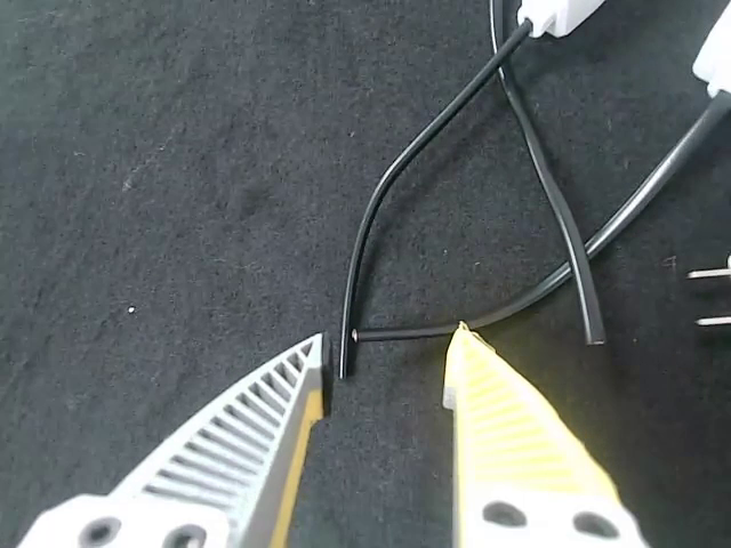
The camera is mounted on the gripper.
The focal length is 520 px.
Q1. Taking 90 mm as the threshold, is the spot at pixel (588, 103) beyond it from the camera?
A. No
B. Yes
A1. B.

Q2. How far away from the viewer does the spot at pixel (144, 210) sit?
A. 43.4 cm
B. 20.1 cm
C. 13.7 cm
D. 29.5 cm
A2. B.

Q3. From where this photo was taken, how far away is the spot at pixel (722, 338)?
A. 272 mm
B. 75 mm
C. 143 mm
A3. C.

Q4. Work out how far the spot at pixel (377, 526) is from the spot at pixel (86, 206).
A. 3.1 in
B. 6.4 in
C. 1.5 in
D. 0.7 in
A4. B.

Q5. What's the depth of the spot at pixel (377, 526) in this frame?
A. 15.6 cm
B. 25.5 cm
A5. A.

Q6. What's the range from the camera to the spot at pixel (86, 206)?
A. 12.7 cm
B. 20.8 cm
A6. B.

